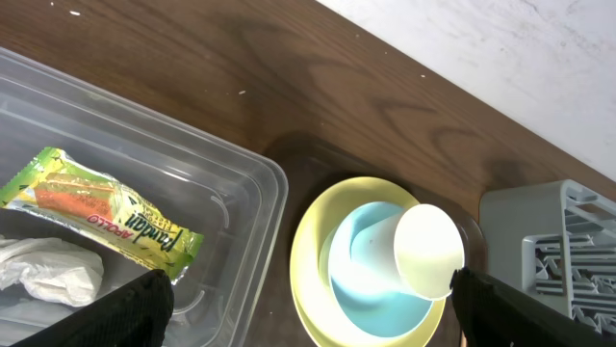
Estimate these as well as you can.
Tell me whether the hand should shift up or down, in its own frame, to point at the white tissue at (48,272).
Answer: Down
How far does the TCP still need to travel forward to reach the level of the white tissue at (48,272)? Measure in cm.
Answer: Approx. 7.6cm
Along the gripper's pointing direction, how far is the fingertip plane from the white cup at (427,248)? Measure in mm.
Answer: Approx. 139mm
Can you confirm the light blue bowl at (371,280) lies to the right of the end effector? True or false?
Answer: True
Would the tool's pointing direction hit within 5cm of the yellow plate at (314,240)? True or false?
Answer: False
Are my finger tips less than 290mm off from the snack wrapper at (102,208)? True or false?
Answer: True
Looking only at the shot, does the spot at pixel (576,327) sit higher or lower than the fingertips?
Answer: Lower
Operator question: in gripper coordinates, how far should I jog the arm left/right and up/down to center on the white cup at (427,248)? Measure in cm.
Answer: Right: 9.9cm, then down: 10.0cm
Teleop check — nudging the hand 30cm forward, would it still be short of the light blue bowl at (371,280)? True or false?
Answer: False
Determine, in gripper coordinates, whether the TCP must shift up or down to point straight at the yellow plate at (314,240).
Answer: Down
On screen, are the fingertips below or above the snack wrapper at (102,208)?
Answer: Below
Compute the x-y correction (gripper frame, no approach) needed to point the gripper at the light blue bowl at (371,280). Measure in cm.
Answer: Right: 5.4cm, then down: 13.8cm
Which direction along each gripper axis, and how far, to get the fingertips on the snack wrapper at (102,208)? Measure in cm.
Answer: Left: 15.3cm, then down: 5.1cm, then forward: 12.2cm
